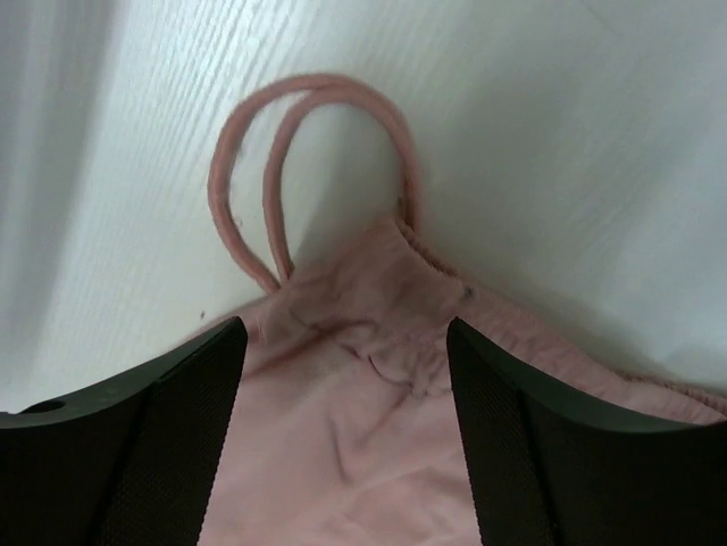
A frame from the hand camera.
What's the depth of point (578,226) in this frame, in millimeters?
It's 164 millimeters away.
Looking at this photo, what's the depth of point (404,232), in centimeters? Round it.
The depth is 16 centimeters.
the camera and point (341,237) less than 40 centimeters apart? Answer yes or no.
yes
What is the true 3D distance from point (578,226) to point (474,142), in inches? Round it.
Estimated: 2 inches.
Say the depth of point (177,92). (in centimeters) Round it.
It's about 15 centimeters away.
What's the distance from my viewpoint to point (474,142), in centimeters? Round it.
The depth is 15 centimeters.
